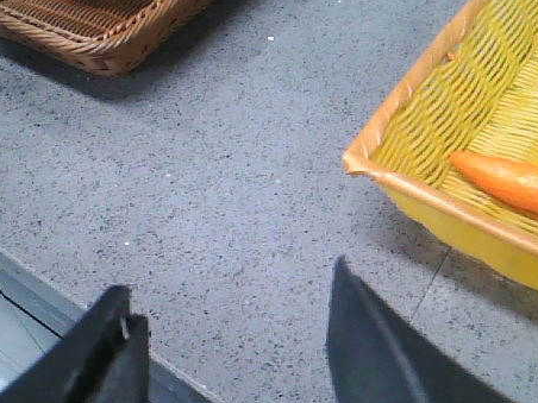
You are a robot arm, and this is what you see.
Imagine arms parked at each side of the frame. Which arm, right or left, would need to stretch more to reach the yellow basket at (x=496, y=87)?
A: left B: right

A: left

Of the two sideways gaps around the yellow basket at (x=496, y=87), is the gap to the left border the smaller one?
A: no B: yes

A: no

